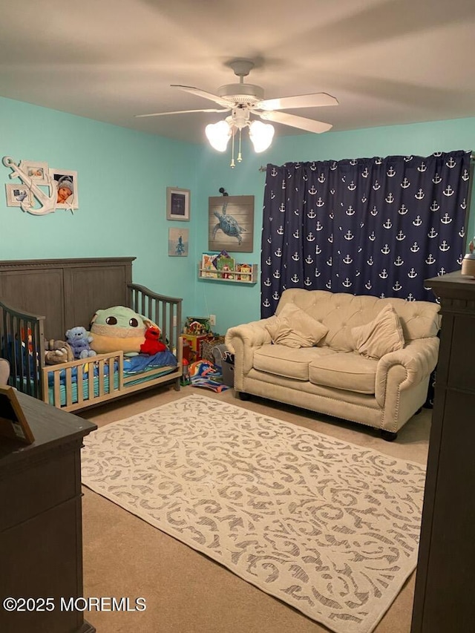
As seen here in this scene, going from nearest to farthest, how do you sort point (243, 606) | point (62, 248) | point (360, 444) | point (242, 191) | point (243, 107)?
point (243, 606) → point (243, 107) → point (360, 444) → point (62, 248) → point (242, 191)

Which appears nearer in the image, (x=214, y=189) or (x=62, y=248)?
(x=62, y=248)

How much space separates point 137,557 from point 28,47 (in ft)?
8.53

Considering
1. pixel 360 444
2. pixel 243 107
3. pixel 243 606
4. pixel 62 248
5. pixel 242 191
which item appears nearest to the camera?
pixel 243 606

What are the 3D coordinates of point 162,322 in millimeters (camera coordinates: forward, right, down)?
(4402, -681, 54)

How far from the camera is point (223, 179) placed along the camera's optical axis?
5.25m

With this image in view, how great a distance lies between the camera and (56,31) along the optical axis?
2303mm

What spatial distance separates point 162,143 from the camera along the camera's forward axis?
16.2 feet

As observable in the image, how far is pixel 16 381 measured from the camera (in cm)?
344

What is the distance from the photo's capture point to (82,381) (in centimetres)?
356

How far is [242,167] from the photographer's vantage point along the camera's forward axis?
5082 mm

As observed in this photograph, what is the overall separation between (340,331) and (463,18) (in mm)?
2576

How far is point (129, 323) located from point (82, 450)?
1.32 m

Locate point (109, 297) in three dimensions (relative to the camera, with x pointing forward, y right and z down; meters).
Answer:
(4.49, -1.19, -0.18)

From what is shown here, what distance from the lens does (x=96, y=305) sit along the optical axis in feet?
14.4

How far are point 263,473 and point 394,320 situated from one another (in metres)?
1.64

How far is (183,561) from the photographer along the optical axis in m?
2.14

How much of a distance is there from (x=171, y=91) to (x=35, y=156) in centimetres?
133

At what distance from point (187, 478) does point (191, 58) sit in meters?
2.36

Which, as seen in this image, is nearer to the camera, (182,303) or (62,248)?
(62,248)

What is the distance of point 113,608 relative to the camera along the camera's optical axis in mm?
1888

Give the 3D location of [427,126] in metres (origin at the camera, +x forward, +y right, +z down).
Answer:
(3.96, 1.56, -1.56)

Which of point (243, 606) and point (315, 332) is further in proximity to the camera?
point (315, 332)
